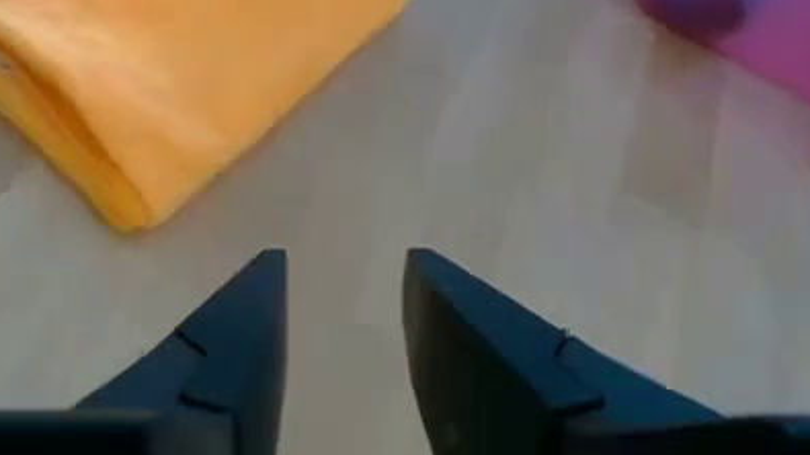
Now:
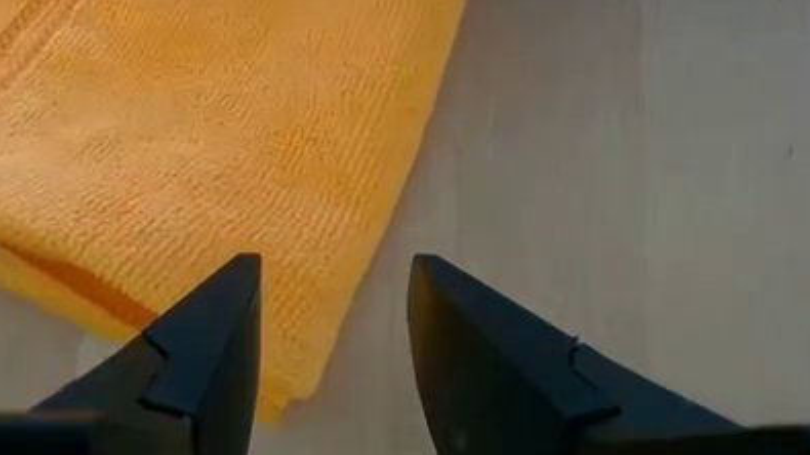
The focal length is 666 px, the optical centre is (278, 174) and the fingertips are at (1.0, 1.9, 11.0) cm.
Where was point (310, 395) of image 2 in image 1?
[158, 225]
